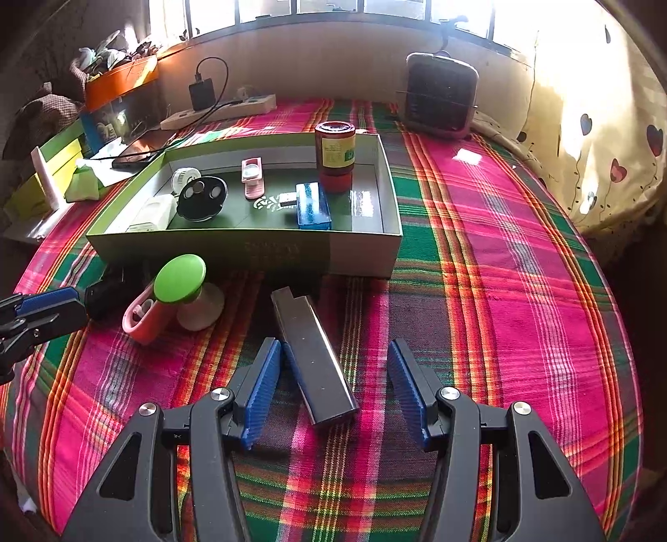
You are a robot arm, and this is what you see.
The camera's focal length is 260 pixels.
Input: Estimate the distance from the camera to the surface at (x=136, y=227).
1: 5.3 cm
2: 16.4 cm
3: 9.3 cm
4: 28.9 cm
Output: 2: 16.4 cm
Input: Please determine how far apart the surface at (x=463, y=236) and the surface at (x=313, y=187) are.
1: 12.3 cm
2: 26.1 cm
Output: 1: 12.3 cm
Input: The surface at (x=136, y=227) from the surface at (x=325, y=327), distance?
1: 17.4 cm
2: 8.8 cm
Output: 1: 17.4 cm
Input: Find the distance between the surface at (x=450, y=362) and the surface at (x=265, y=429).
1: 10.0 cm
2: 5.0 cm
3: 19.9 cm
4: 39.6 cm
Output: 1: 10.0 cm
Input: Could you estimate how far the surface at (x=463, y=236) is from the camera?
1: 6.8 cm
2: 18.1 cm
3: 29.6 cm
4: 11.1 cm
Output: 2: 18.1 cm
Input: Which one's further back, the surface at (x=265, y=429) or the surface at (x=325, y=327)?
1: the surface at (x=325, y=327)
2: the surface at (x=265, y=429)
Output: 1: the surface at (x=325, y=327)
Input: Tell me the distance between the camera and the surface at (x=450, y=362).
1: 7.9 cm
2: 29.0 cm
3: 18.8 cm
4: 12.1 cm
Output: 4: 12.1 cm
